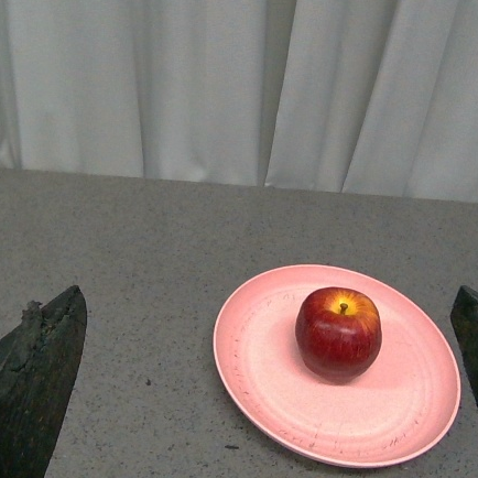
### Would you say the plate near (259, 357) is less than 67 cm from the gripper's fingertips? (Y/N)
Y

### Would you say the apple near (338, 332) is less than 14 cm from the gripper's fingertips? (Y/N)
N

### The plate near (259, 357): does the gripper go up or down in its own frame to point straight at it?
down

